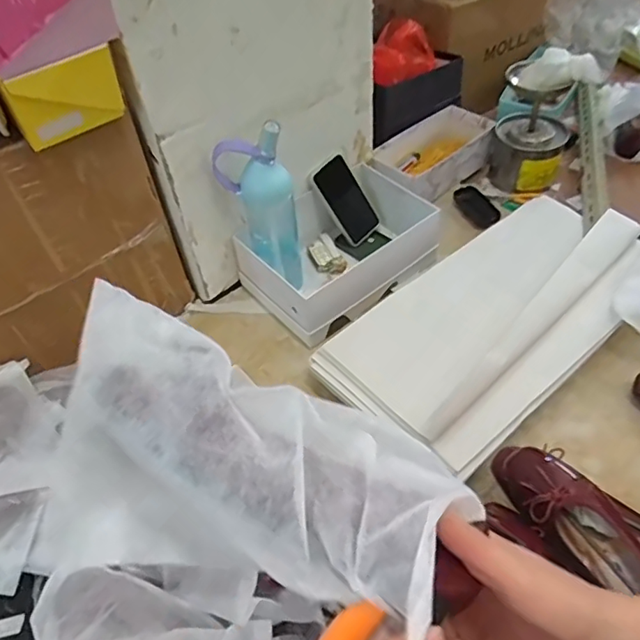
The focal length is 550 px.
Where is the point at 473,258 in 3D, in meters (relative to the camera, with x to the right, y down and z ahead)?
(0.252, -0.102, 0.900)

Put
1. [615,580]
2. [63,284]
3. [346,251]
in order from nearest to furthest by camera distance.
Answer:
[615,580], [63,284], [346,251]

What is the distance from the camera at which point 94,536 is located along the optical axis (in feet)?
1.12

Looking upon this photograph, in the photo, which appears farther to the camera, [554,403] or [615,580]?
[554,403]

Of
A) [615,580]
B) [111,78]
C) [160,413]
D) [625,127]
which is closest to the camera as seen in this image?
[160,413]

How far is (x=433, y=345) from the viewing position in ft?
2.93

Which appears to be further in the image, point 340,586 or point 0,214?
point 0,214

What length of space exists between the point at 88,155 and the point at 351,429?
1.828ft

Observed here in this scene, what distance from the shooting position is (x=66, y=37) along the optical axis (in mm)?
562

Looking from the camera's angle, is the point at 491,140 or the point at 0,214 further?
the point at 491,140

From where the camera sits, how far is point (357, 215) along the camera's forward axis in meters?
1.01

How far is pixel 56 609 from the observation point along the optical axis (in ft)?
1.74

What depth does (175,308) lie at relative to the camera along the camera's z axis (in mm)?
965

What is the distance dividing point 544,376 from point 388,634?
0.60 m

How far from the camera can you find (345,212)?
1.00 m

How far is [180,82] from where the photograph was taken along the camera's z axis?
0.69m

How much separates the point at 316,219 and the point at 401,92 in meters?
0.34

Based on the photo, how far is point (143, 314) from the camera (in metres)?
0.34

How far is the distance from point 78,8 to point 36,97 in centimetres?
10.3

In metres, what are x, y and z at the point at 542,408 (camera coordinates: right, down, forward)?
(0.330, 0.131, 0.810)

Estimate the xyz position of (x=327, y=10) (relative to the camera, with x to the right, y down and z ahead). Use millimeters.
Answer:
(10, -429, 757)

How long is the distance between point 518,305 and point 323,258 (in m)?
0.35

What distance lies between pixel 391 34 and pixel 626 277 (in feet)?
1.93
